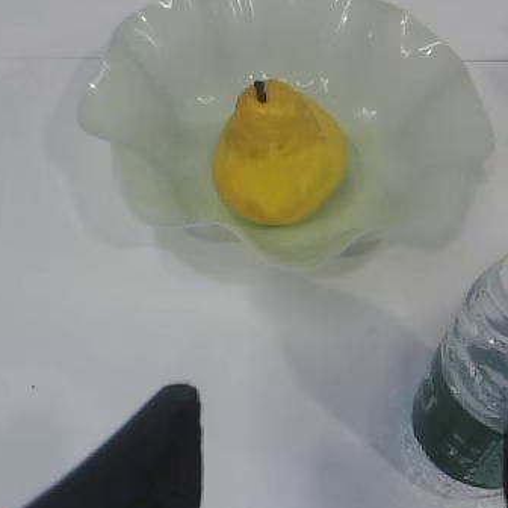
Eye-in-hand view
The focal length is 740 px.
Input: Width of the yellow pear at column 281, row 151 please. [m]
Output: 0.066 m.
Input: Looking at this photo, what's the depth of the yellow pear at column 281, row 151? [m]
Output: 0.367 m.
